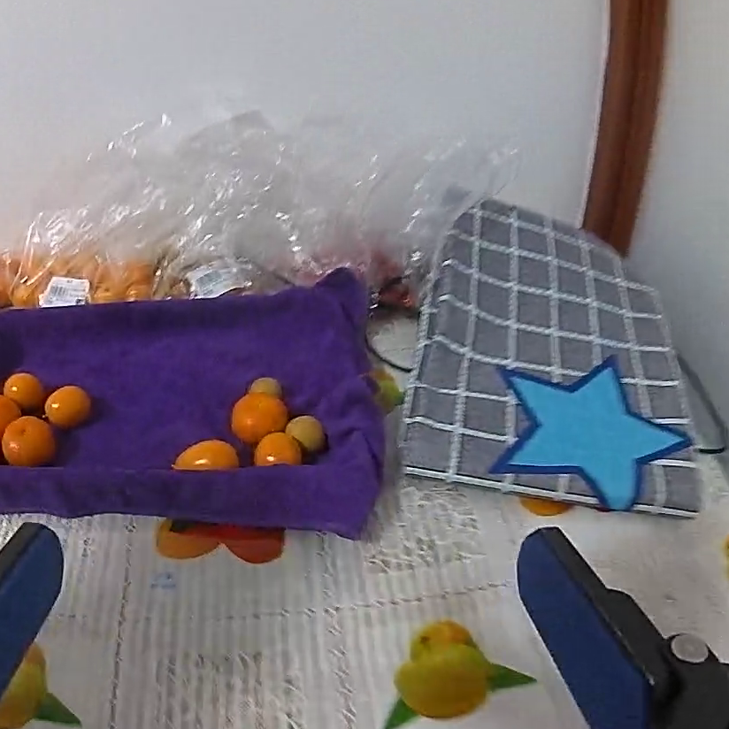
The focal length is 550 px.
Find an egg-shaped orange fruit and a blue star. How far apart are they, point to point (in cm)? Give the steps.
Egg-shaped orange fruit: pixel (257, 413), depth ≈ 37.9 cm
Blue star: pixel (581, 429), depth ≈ 36.5 cm
Offset in the image plane ≈ 24.1 cm
Depth offset = 37.9 - 36.5 = 1.4 cm
Straight-line distance = √(offset in the image plane² + depth offset²) = √(24.1² + 1.4²) = 24.1 cm
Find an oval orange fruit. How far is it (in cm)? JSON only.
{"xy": [26, 445], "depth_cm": 35.6}
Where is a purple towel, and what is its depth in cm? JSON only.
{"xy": [164, 369], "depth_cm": 46.2}
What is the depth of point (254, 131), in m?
0.543
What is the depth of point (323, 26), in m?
0.494
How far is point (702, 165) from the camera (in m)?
0.436
